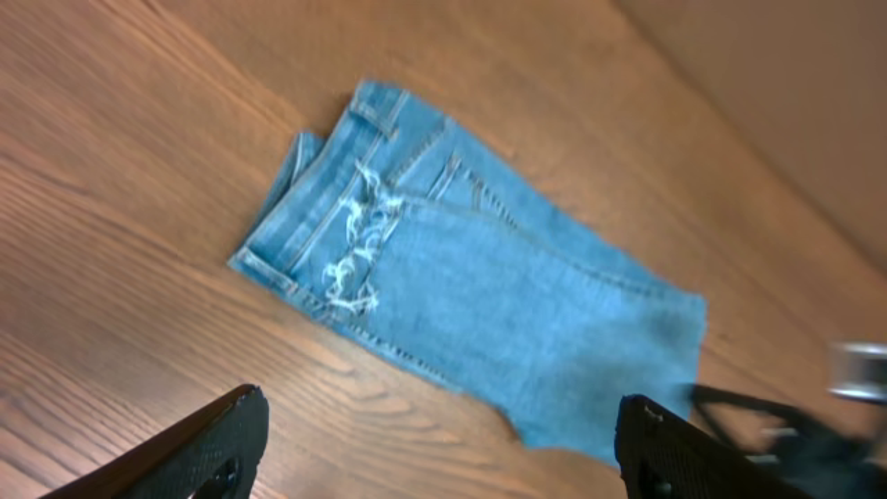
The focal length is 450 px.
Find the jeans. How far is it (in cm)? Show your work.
Location: (408, 241)
Opposite edges: (427, 379), (541, 195)
Size in pixels = sqrt((541 - 427)^2 + (379 - 195)^2) = 216 px
Real size ≈ 23.2 cm
Depth = focal length * real size / size in pixels = 450 * 23.2 / 216 = 48.3 cm
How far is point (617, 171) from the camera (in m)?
0.544
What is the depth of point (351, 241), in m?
0.412
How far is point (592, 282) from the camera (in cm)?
51.3
